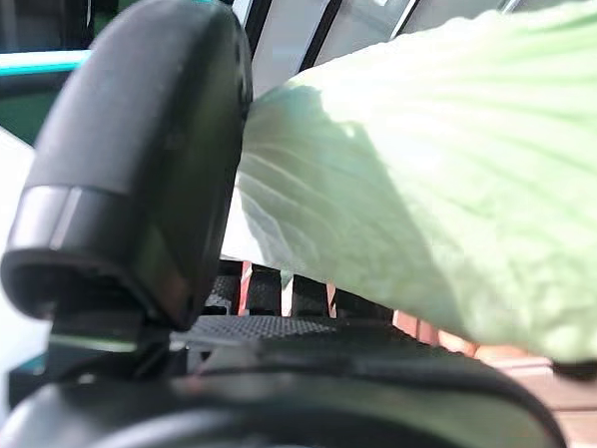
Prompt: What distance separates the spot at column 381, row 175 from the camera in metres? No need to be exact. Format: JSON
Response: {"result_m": 0.09}

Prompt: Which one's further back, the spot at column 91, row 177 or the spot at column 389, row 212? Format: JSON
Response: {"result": "spot at column 389, row 212"}

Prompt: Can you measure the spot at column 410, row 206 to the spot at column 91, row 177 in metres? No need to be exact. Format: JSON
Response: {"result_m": 0.08}

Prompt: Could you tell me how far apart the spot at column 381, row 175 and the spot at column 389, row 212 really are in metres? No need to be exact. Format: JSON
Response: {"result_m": 0.01}

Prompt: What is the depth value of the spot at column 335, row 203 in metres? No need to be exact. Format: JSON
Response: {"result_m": 0.10}

